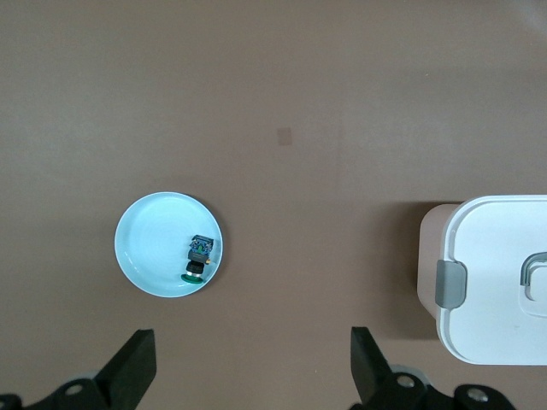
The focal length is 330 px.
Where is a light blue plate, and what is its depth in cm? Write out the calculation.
Location: (149, 243)
Edges: (114, 245), (222, 245)
Span in the image = 222 - 114 = 108 px
Physical span ≈ 18.3 cm
Distance = focal length * physical span / span in the image = 330 * 18.3 / 108 = 55.9 cm
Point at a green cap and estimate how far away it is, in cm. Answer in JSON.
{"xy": [198, 256], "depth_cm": 55.5}
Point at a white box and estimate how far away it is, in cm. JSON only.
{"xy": [504, 282], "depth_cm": 43.0}
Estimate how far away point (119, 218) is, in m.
0.576
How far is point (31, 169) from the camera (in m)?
0.566
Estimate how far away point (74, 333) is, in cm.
59.5
